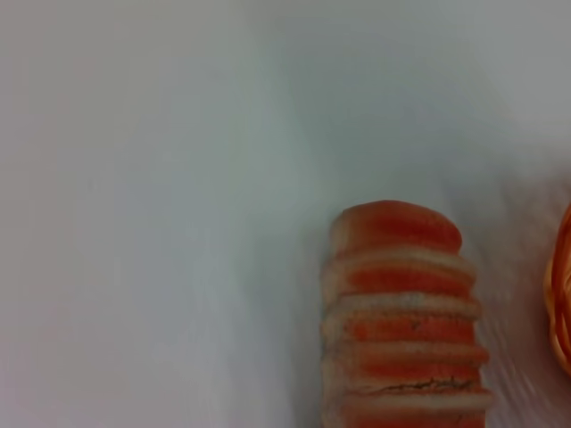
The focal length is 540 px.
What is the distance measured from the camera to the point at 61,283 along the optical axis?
20.3 centimetres

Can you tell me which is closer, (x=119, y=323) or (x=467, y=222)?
(x=119, y=323)

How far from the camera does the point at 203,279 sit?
0.22 metres

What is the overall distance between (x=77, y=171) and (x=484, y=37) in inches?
8.69

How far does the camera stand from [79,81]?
0.23 m

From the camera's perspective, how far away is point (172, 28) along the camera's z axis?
0.25 meters

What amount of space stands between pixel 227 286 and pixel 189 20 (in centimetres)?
12.5

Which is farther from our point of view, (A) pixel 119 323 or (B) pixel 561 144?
(B) pixel 561 144

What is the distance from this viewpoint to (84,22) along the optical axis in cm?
23.6

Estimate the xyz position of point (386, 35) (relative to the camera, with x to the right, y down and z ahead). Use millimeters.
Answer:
(55, -93, 280)

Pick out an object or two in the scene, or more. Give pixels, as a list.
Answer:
- bread (406, 320)

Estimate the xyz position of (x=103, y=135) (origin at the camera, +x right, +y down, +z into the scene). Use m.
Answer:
(-0.072, -0.033, 0.224)

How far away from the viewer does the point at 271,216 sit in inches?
9.31

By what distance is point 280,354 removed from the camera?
0.21 metres

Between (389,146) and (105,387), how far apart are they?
0.16m

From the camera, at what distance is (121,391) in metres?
0.20

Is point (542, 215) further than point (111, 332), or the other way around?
point (542, 215)

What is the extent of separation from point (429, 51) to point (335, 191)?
97 mm
